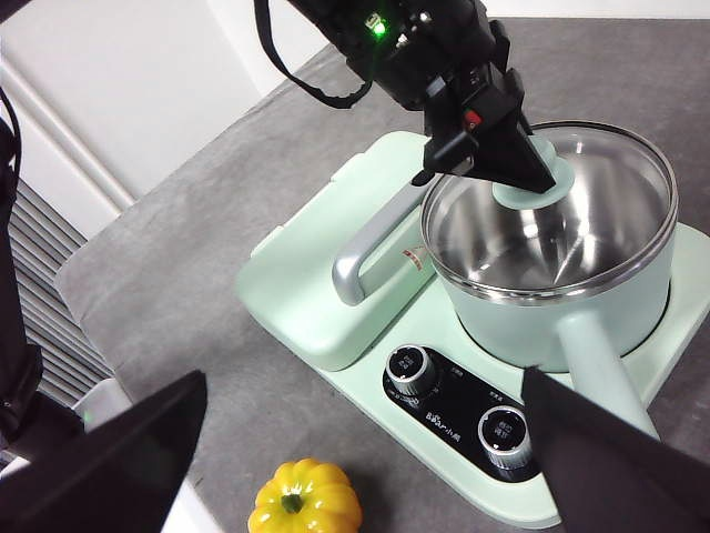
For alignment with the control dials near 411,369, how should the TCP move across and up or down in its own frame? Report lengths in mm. 34 mm to the right, then 131 mm down
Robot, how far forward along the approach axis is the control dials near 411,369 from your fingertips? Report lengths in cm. around 20.9 cm
